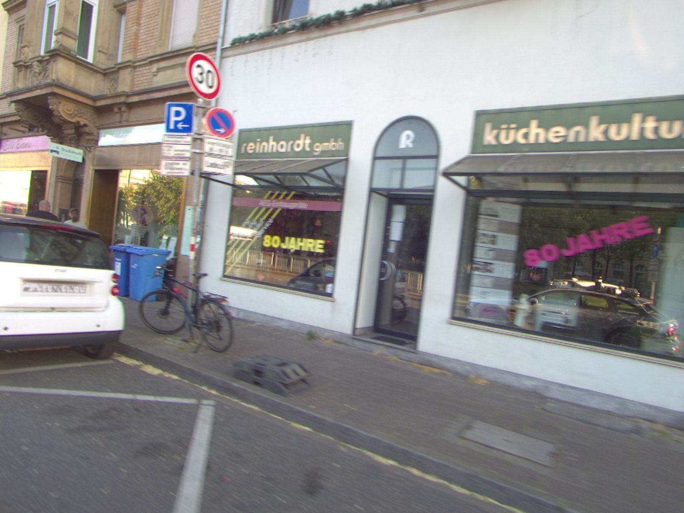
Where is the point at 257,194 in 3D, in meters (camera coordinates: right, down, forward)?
(-1.75, -1.25, 9.01)

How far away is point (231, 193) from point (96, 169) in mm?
4946

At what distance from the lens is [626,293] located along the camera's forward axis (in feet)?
30.4

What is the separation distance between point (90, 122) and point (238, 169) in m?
6.69

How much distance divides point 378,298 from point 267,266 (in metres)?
2.32

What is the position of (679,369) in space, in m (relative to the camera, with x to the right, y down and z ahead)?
(3.69, 1.19, 4.41)

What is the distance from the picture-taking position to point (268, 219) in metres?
8.94

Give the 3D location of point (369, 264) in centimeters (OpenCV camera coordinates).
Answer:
(45, 13, 690)

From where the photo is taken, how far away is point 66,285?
4.70m

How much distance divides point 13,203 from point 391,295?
13195 millimetres

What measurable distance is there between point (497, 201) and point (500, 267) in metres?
0.91

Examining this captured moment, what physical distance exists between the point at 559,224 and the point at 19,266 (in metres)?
9.77

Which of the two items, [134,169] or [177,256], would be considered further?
[134,169]

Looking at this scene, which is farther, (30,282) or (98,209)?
(98,209)

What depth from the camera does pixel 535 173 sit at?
442cm

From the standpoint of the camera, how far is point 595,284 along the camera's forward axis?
9.64m

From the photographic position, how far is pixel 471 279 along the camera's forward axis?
20.9 feet

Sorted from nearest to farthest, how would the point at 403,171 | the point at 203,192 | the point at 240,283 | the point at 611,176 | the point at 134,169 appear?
1. the point at 611,176
2. the point at 403,171
3. the point at 240,283
4. the point at 203,192
5. the point at 134,169

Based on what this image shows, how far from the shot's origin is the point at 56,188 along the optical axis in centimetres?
1252

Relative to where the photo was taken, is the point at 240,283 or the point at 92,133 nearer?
the point at 240,283

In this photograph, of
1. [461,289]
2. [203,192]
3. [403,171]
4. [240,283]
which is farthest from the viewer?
[203,192]

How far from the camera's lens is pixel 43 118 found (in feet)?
39.8

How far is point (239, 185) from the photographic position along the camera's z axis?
862cm
